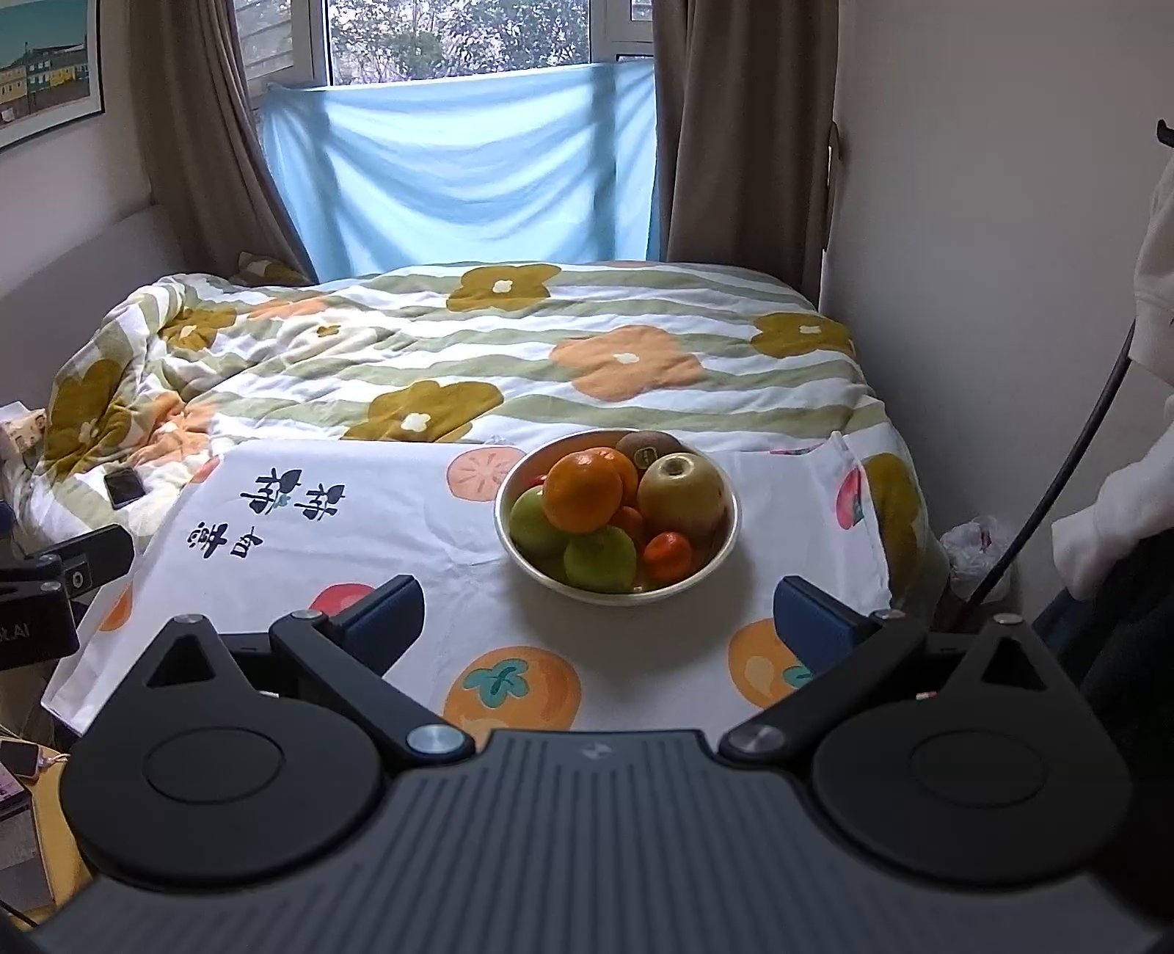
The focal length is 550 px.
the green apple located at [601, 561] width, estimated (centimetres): 5.2
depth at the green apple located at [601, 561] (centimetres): 37.6
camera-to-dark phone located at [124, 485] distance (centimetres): 77.2
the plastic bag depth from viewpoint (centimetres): 75.0
